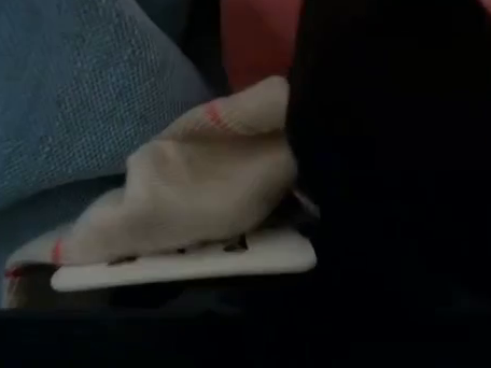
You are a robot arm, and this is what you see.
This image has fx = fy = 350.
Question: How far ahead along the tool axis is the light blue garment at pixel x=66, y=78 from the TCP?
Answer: Close to 1.9 centimetres.

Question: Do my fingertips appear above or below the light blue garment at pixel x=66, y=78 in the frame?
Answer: In the frame, the fingertips are below the light blue garment at pixel x=66, y=78.

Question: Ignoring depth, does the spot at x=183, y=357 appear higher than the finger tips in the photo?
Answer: No.

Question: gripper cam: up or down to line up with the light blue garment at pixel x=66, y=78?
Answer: That's a move up.

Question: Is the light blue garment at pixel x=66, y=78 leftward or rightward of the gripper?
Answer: Confirmed: left.

